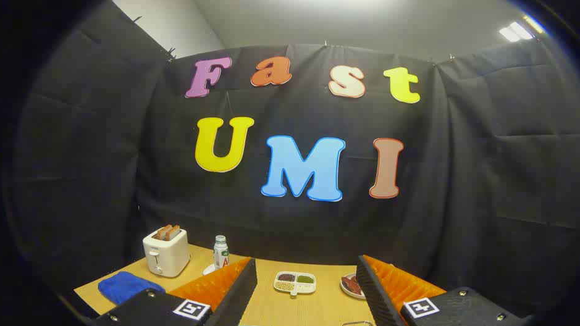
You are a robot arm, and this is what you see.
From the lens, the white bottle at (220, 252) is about 0.635 metres away.
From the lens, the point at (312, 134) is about 0.905 metres away.
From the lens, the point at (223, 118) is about 1.014 metres away.
